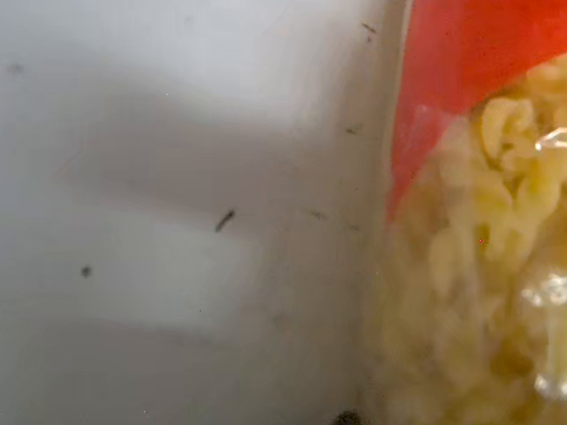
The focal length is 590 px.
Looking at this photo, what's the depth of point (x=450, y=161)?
Looks like 9.1 cm.
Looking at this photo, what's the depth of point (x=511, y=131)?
Looks like 8.8 cm.
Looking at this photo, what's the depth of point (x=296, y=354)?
Looks like 10.7 cm.
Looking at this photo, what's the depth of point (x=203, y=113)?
Looks like 9.8 cm.
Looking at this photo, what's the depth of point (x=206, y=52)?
Looks like 9.7 cm.
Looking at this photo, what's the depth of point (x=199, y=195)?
Looks like 9.9 cm.
